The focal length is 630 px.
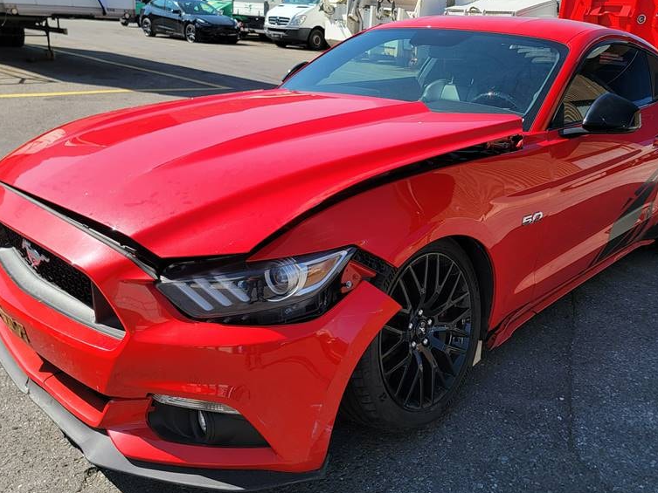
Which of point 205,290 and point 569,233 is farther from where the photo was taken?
point 569,233

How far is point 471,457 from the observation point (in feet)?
8.04

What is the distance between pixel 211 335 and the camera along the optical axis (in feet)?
5.83

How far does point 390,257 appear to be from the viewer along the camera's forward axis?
2.05 metres

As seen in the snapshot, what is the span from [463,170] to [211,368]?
1210 mm

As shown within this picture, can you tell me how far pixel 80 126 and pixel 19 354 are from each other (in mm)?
1002

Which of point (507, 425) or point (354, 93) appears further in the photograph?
point (354, 93)

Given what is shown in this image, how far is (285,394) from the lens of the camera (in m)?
1.86

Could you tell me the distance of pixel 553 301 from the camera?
3.22 metres

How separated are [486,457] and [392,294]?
806mm

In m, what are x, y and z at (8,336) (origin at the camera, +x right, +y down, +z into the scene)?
(-1.19, 0.34, 2.40)

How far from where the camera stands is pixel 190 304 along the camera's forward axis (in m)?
1.80

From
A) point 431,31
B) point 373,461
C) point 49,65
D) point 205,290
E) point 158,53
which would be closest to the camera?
point 205,290

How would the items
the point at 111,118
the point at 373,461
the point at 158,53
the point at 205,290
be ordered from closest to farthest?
the point at 205,290
the point at 373,461
the point at 111,118
the point at 158,53

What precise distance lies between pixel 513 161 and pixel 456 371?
903 mm

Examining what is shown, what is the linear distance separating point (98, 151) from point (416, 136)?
46.3 inches

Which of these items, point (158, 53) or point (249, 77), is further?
point (158, 53)

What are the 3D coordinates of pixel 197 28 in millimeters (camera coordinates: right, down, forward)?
(-4388, -7282, 21374)

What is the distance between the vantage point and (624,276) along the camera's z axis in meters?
4.36

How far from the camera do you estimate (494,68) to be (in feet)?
10.4

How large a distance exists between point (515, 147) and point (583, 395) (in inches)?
47.6

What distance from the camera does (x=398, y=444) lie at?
2493mm

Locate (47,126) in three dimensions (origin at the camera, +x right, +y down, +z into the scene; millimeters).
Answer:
(-3344, -1424, 7670)
